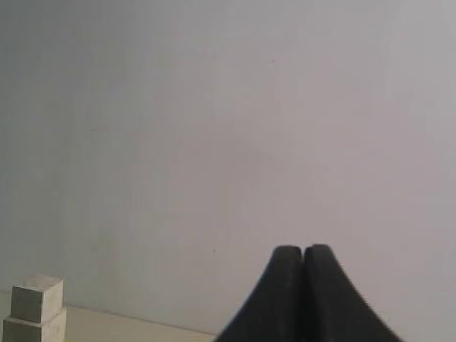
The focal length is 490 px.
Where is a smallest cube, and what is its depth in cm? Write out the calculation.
Pixel: (37, 298)
Edges: (36, 275), (36, 322)
Size in the image = 322 - 275 = 47 px
Physical size ≈ 5.8 cm
Distance from the camera = focal length * physical size / size in the image = 490 * 5.8 / 47 = 60.5 cm
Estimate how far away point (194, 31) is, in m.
0.886
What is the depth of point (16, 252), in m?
0.990
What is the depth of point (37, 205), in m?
0.971
